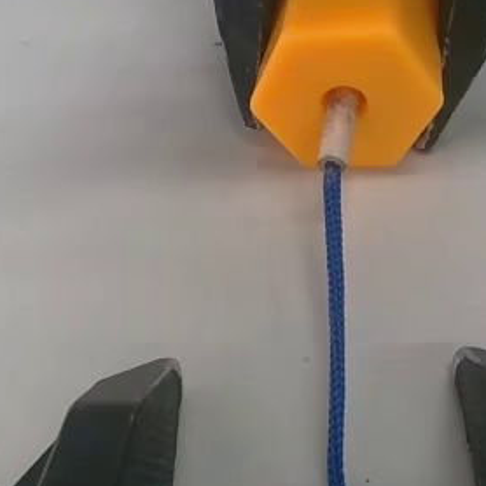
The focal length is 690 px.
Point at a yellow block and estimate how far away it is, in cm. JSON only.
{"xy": [359, 7], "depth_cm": 10.4}
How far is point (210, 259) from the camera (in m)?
0.116
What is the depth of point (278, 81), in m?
0.110
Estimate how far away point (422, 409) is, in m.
0.098
